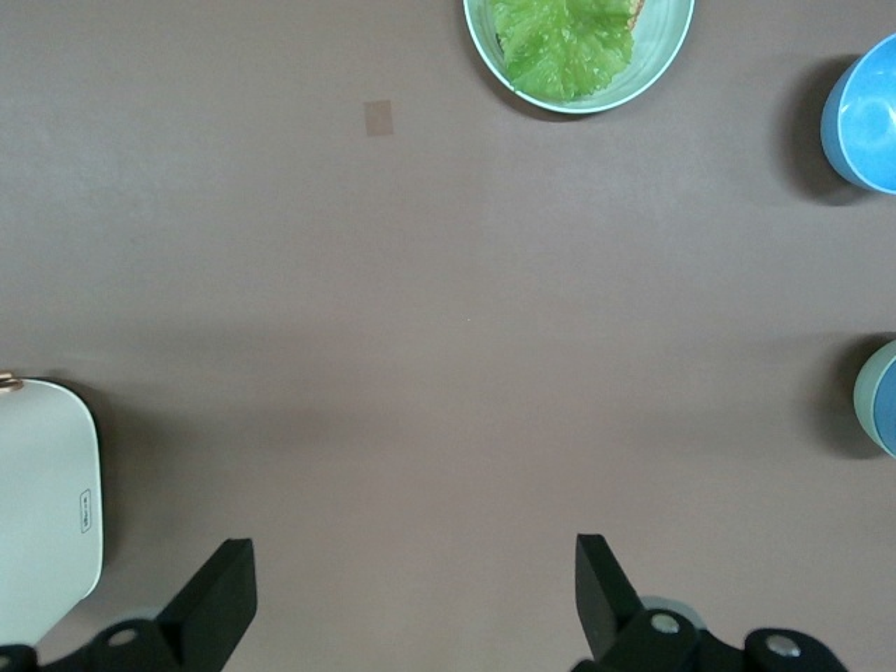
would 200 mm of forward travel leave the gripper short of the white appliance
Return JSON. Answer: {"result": true}
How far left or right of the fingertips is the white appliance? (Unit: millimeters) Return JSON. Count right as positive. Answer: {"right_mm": -331}
